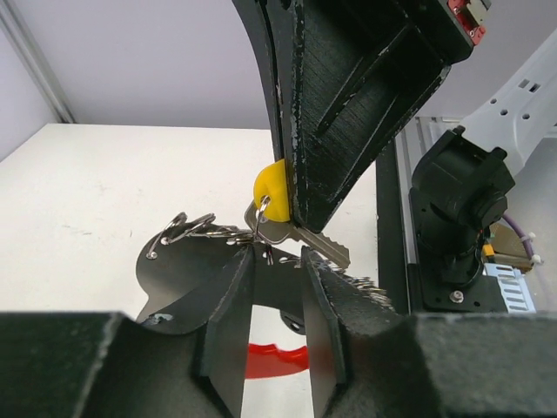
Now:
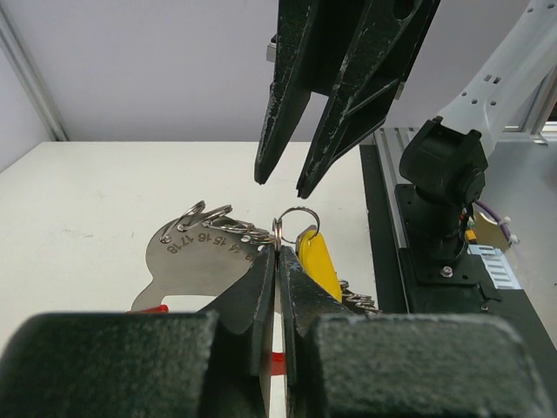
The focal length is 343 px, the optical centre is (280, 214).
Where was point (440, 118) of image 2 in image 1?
[462, 129]
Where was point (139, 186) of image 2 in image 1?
[141, 178]
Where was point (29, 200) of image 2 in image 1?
[31, 190]
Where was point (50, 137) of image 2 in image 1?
[56, 118]
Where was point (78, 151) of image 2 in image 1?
[82, 135]
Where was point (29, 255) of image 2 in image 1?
[28, 252]
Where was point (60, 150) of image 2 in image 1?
[64, 133]
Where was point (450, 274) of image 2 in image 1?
[460, 300]
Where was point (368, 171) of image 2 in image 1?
[382, 169]
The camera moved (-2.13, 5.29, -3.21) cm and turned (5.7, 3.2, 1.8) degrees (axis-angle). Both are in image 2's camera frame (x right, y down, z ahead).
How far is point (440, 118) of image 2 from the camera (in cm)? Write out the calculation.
In image 1: (462, 129)
Lens distortion: small
Corrected for the turn = (462, 129) rotated by (-5.7, -3.2, -1.8) degrees = (433, 161)
Disparity in y = 161 - 118 = 43 px
Pixels from centre = 161 - 214 = -53 px
Depth = (focal length * move down - pixels from centre * move ahead) / disparity = (343 * 5.29 - (-53) * (-3.21)) / 43 = (1814.47 - 170.13) / 43 = 1644.34 / 43 = 38.2 cm
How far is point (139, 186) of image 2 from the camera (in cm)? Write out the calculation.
In image 1: (141, 178)
Lens distortion: small
Corrected for the turn = (141, 178) rotated by (-5.7, -3.2, -1.8) degrees = (118, 217)
Disparity in y = 217 - 186 = 31 px
Pixels from centre = 217 - 214 = 3 px
Depth = (focal length * move down - pixels from centre * move ahead) / disparity = (343 * 5.29 - 3 * (-3.21)) / 31 = (1814.47 - (-9.63)) / 31 = 1824.1 / 31 = 58.8 cm
